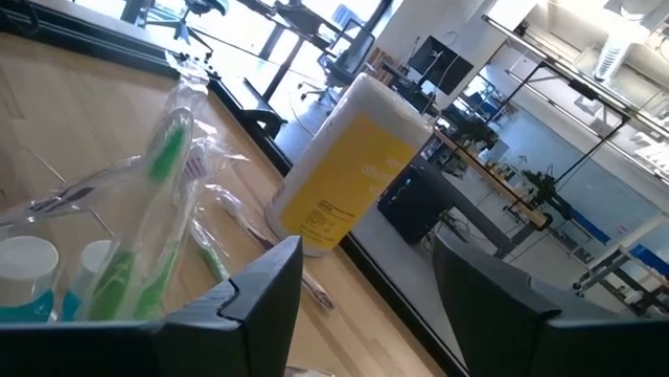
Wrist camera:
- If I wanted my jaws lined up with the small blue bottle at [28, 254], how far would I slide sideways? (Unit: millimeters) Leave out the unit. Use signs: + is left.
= 141
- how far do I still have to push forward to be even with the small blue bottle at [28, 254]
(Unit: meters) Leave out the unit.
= 0.026
